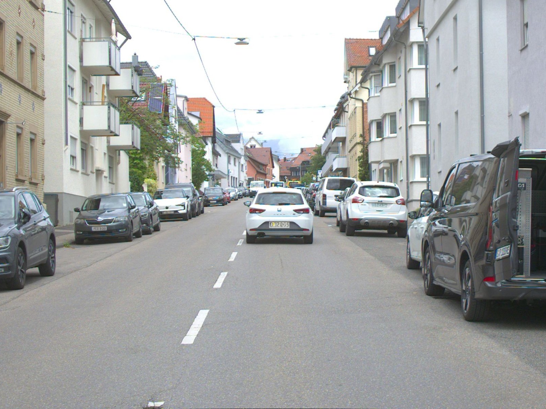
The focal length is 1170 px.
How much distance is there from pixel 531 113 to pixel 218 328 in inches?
743

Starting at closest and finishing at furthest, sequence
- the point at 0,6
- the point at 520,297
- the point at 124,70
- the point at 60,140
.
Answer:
the point at 520,297 < the point at 0,6 < the point at 60,140 < the point at 124,70

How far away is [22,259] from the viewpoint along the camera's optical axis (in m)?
18.1

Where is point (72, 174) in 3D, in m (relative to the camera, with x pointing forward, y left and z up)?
(47.07, 8.08, 1.21)

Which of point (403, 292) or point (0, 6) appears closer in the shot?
point (403, 292)

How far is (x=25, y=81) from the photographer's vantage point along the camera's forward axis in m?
37.9

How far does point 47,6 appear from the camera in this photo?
136ft

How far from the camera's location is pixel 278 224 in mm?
28790

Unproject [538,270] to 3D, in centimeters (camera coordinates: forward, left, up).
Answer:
(1295, -294, -72)

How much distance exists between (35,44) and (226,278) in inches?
894

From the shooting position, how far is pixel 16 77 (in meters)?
36.8

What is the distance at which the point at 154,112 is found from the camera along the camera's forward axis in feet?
229

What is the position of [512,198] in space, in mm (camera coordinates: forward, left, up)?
(12095, -2473, 59)

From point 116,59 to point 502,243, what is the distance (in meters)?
40.4

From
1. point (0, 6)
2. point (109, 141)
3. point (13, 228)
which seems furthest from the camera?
point (109, 141)

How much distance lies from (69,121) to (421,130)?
60.3 feet

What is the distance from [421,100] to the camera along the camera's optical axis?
57.7 metres

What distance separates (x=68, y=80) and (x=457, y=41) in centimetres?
1588

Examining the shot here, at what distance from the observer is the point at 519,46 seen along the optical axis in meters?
36.6

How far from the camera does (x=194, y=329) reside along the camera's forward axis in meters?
12.6

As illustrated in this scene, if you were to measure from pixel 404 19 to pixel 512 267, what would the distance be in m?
59.6

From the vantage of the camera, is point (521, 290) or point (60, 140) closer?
point (521, 290)

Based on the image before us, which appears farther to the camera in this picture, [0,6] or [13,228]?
[0,6]
